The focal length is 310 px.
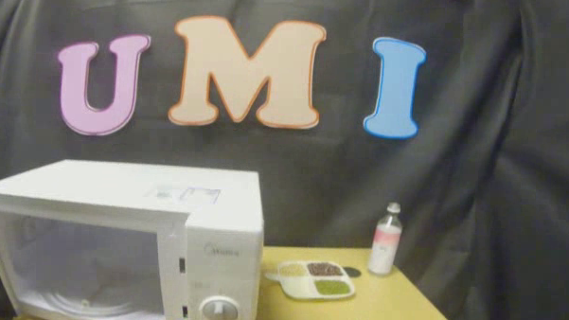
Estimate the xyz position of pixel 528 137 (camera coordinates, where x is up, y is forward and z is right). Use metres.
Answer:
(0.108, 0.662, 0.701)

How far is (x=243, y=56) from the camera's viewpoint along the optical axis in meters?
0.688

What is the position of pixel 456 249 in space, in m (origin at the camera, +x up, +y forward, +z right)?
(-0.312, 0.836, 0.571)

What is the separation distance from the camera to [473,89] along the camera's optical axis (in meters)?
0.719

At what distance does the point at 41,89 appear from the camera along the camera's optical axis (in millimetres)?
636

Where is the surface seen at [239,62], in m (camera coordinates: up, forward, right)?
(0.268, 0.690, -0.106)

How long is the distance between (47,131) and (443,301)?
55.30 inches

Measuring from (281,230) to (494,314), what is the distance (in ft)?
2.598

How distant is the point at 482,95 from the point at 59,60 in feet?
3.920

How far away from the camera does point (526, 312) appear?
566mm

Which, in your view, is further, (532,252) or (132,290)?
(532,252)

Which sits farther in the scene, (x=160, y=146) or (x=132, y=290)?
(x=160, y=146)

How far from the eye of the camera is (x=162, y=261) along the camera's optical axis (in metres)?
0.316

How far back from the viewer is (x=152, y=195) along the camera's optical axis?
1.194 feet

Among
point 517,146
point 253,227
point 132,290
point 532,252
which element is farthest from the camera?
point 517,146

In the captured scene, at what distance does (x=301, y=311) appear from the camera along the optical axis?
0.494 metres

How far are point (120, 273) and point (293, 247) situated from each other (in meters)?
0.462

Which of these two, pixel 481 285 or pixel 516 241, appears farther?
pixel 481 285

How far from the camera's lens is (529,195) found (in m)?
0.637

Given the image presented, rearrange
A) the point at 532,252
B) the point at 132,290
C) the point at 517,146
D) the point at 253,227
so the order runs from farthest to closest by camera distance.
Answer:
the point at 517,146
the point at 532,252
the point at 132,290
the point at 253,227

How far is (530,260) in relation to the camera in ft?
1.974

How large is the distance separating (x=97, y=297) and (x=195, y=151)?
44.7cm

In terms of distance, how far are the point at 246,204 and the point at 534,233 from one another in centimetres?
78.9
